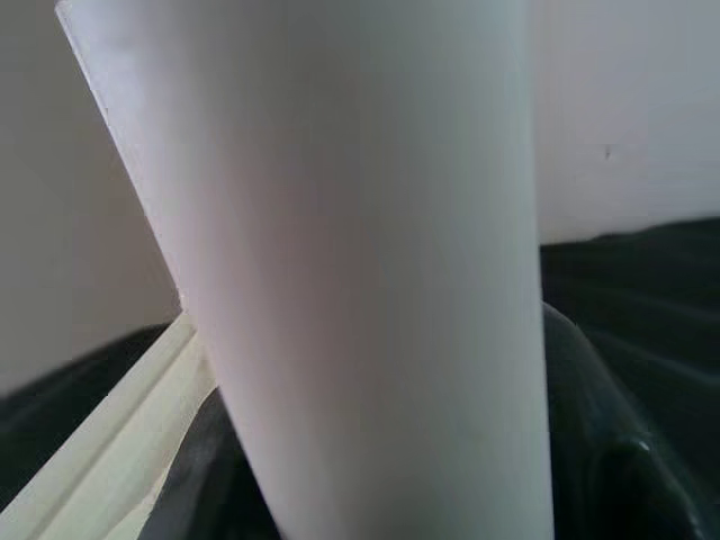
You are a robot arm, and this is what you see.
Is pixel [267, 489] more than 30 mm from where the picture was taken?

Yes.

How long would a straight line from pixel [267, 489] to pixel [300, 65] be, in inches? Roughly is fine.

2 in.

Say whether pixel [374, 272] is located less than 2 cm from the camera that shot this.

No.

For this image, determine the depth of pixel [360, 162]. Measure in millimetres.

49 mm.

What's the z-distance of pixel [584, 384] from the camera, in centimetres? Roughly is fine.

7 cm.

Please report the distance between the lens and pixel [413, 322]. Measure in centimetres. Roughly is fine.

6 cm.

